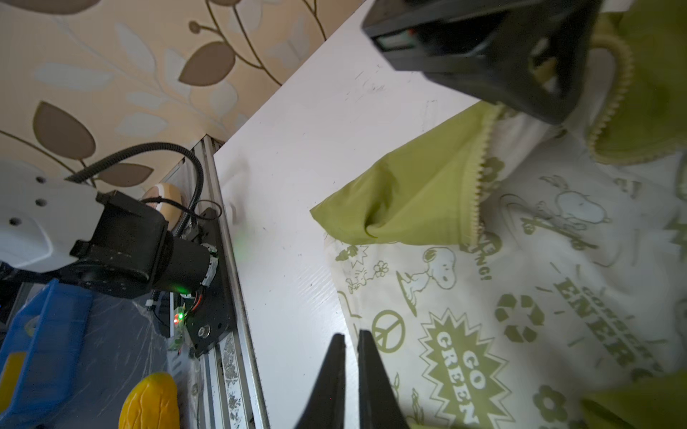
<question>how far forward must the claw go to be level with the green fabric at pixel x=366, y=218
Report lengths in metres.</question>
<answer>approximately 0.118 m</answer>
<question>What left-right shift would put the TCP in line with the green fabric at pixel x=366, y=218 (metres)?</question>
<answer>right: 0.014 m</answer>
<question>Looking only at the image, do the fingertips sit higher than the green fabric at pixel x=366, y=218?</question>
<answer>no</answer>
